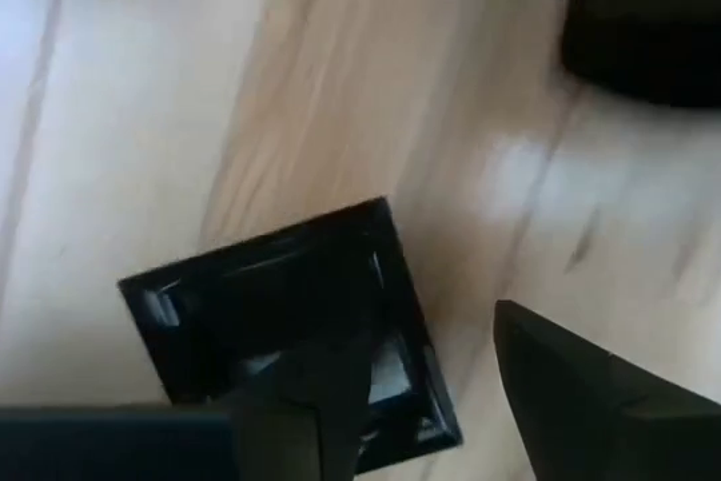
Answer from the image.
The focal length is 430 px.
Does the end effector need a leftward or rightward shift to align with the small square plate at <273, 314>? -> left
